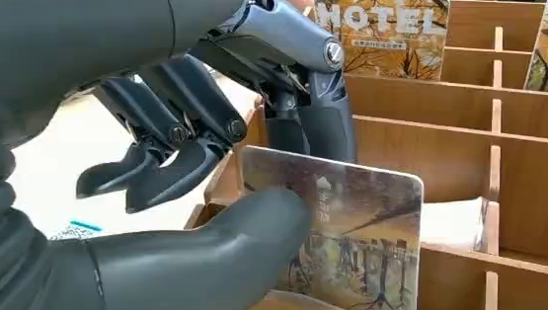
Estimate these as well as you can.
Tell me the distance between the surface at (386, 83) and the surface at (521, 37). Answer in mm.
Close to 74 mm.
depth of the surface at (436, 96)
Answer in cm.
Its depth is about 18.4 cm.
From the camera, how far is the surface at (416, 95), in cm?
Looks like 18.8 cm.
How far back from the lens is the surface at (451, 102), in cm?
About 18.2 cm.
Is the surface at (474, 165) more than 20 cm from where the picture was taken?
no
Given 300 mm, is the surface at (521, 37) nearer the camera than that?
yes
